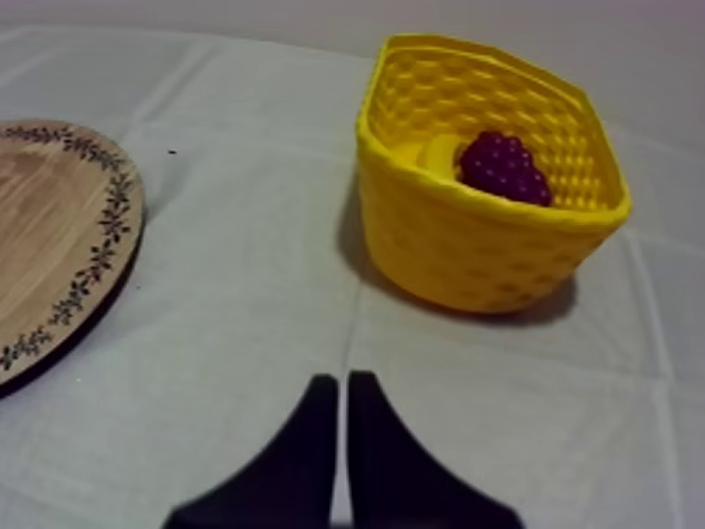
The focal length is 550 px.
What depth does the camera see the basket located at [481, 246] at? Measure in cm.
The depth of the basket located at [481, 246] is 30.4 cm.
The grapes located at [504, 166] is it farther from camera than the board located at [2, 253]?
yes
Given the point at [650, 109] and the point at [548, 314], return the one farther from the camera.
Checking the point at [650, 109] against the point at [548, 314], the farther from the camera turns out to be the point at [650, 109].
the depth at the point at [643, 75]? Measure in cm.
The point at [643, 75] has a depth from the camera of 58.0 cm.
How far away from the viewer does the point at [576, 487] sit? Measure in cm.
The distance from the camera to the point at [576, 487] is 27.9 cm.
